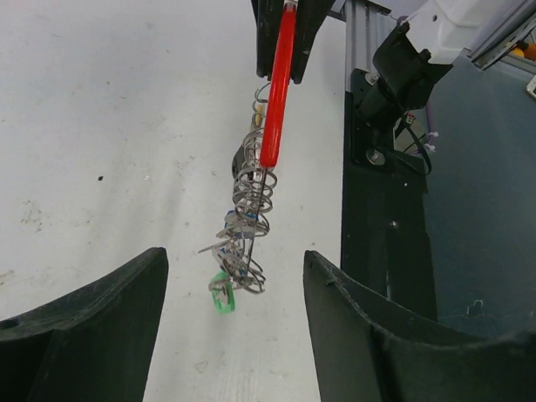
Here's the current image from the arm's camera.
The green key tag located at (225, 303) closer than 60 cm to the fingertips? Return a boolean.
true
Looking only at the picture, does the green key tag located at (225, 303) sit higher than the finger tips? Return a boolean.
false
